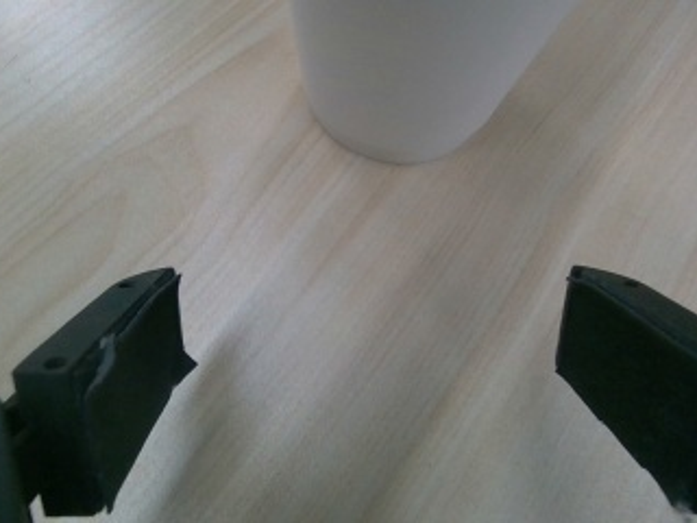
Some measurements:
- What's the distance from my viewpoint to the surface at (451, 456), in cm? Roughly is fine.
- 12 centimeters.
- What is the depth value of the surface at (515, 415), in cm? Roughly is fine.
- 13 centimeters from the camera.
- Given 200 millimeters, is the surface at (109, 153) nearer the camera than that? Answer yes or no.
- Yes.
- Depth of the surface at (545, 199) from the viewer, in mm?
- 152 millimeters, roughly.
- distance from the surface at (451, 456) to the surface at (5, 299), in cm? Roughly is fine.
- It comes to 13 centimeters.
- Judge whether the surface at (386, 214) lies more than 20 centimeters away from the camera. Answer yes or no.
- No.
